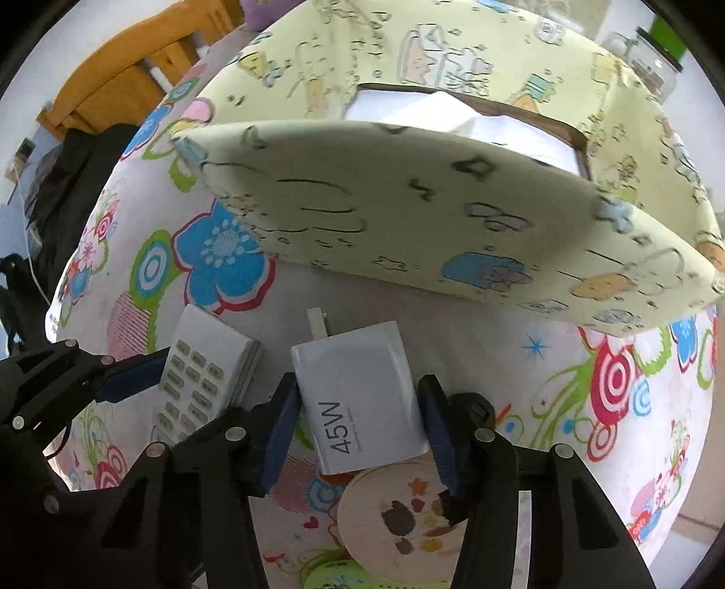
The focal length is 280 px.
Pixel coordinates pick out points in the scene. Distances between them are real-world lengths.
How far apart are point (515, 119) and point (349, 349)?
16.8 cm

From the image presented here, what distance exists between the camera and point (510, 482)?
5.3 centimetres

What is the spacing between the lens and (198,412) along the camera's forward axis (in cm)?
10.9

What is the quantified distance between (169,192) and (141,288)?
67 mm

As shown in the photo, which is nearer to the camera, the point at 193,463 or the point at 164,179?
the point at 193,463

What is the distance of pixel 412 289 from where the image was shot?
0.118 m

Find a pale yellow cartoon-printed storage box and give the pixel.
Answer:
(408,217)

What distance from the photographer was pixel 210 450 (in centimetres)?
6.5

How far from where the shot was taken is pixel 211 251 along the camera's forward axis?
0.425ft

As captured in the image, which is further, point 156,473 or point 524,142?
point 524,142

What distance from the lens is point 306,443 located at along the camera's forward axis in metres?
0.110

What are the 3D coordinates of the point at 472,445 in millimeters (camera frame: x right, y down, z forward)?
(33, 40, 70)

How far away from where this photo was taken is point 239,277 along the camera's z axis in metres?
0.125

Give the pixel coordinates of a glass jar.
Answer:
(648,63)

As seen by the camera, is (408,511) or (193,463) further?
(408,511)

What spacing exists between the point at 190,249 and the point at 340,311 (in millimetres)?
93

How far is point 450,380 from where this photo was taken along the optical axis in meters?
0.110

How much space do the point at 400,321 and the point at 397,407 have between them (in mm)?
36

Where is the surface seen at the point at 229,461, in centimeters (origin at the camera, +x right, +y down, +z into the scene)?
(-3.6, 4.1, 6.2)
